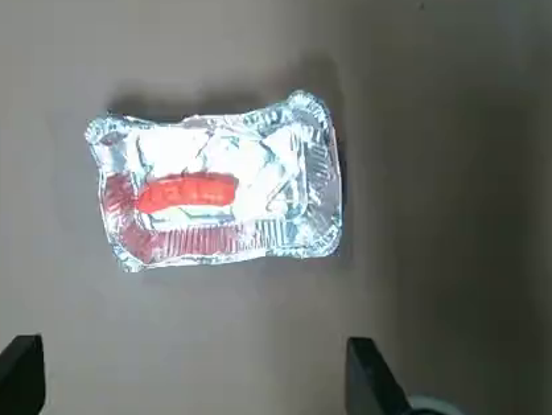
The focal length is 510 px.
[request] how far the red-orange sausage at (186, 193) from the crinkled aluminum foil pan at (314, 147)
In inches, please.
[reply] about 5.2 inches
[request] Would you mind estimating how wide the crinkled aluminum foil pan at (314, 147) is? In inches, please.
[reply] about 5.6 inches
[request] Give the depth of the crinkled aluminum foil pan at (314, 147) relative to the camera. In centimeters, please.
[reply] about 48.4 centimeters
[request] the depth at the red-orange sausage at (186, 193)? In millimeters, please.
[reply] about 510 millimeters
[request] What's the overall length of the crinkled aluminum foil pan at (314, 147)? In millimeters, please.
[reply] about 225 millimeters
